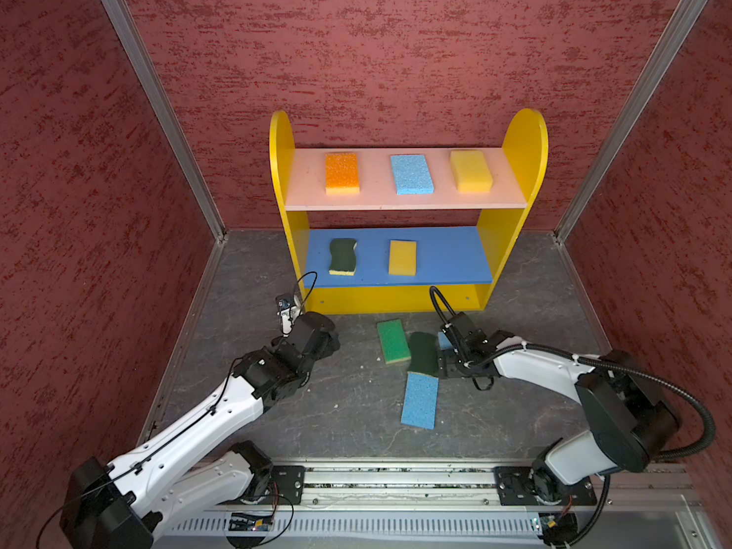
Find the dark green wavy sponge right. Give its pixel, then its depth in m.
(422, 345), 0.958 m
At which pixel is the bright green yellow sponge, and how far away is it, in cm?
(396, 346), 95.0 cm
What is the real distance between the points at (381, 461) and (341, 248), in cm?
53.0
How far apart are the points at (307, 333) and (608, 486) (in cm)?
68.0
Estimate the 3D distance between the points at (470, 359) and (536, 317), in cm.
43.9
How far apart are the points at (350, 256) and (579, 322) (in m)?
0.68
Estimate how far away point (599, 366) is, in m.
0.49
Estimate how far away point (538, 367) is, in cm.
56.5
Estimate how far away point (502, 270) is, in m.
0.89
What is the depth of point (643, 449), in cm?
44.0
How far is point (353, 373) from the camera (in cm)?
92.5
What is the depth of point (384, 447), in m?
0.81
